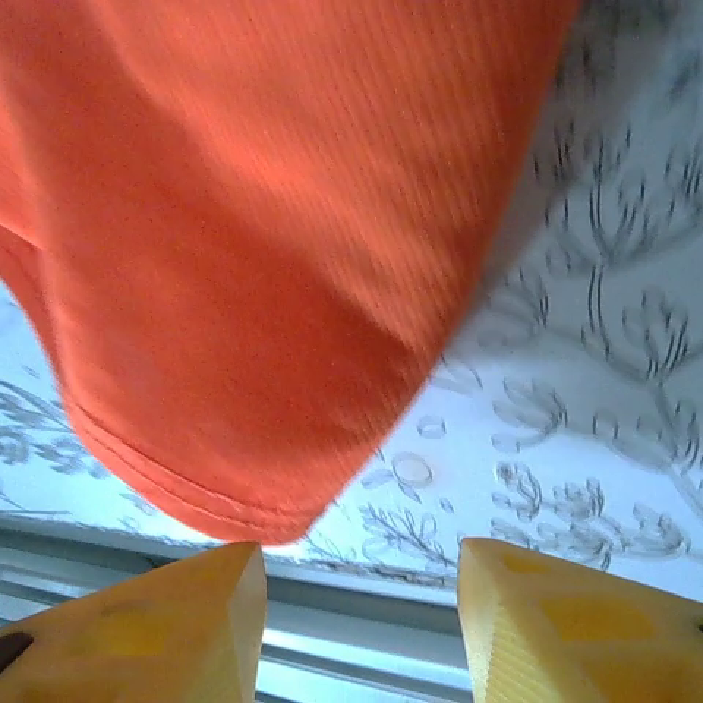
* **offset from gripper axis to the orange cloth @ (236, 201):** Left 2.0 cm, then up 5.5 cm.
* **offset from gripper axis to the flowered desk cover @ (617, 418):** Right 4.8 cm, then up 1.5 cm.
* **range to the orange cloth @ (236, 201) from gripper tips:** 6.3 cm.
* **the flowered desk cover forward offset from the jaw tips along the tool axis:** 2.1 cm.
